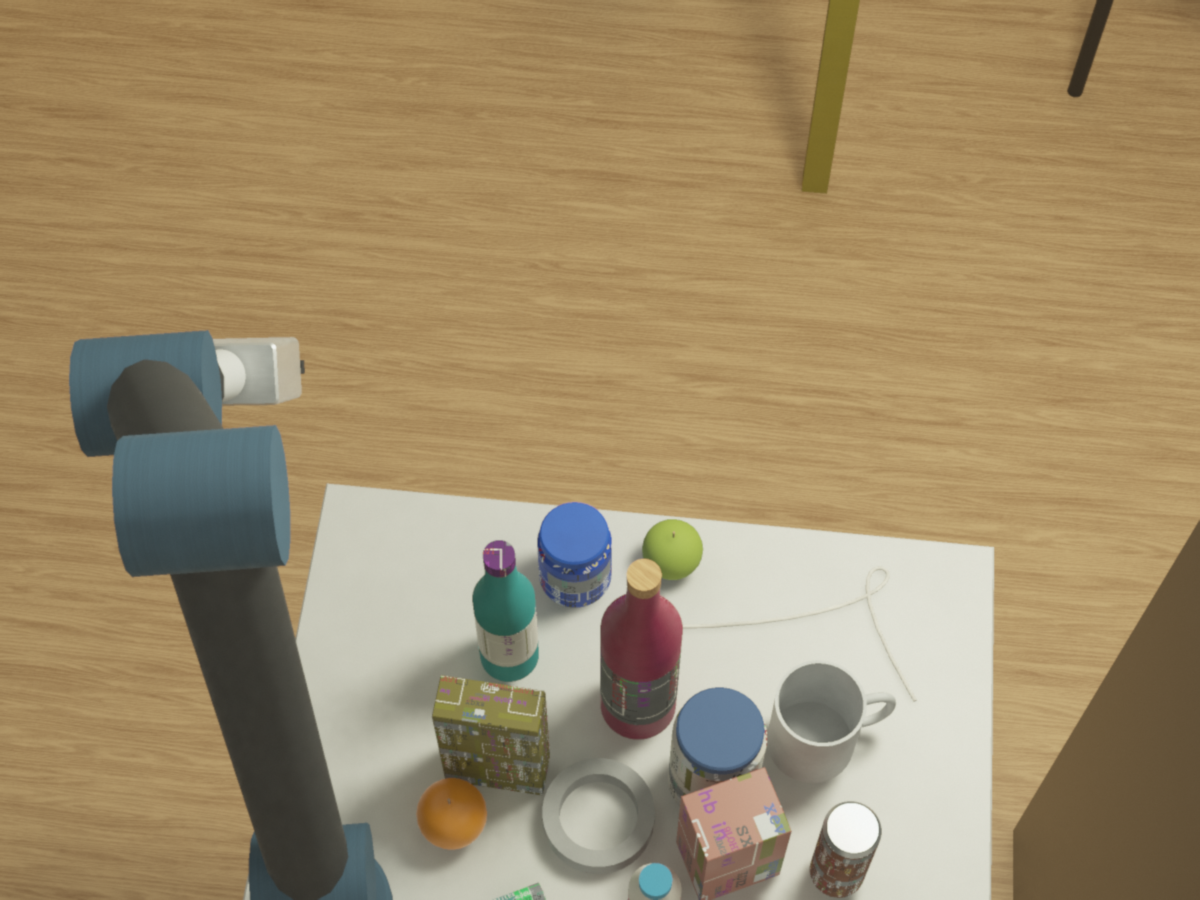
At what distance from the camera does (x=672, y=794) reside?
6.101ft

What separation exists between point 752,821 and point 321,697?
1.541 feet

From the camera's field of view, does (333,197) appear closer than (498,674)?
No

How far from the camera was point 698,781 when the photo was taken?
1763mm

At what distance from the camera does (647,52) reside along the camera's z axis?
3.510 meters

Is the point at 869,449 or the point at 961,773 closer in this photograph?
the point at 961,773

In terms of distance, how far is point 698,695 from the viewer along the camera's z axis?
176.7cm

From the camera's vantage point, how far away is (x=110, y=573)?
3000 mm

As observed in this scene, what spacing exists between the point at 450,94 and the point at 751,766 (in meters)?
1.990

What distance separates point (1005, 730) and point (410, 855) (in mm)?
1298

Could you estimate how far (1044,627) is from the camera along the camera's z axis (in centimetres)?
295.4

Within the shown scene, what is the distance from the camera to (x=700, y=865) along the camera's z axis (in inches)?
68.68

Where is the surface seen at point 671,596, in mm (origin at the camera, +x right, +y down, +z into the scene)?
(74, 151, 1974)

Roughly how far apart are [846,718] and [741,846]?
0.781 ft

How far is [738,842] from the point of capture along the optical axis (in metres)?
1.709

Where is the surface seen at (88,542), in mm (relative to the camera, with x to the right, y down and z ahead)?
(-807, 146, 3026)

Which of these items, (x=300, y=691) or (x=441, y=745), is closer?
(x=300, y=691)
